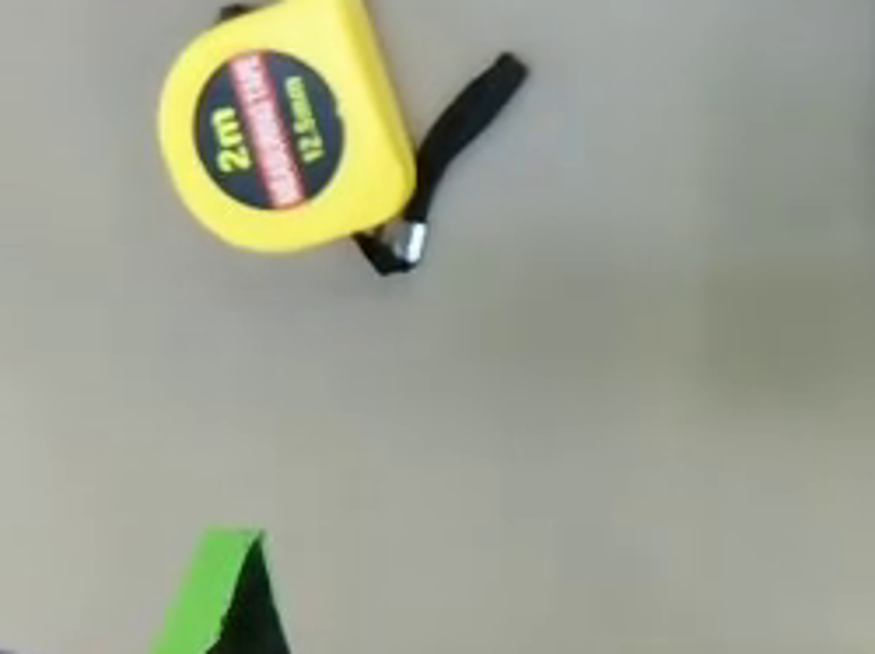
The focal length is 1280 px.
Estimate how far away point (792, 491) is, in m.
0.327
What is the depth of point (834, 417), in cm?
32.3
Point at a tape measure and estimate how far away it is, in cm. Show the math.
Position in the image: (288, 152)
Endpoints: (178, 59), (438, 181)
Span in the image = √((438 − 178)² + (181 − 59)²) = 287 px
Physical span ≈ 7.1 cm
Depth = focal length × physical span ÷ span in the image = 1280 × 7.1 ÷ 287 = 31.7 cm
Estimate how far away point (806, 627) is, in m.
0.335
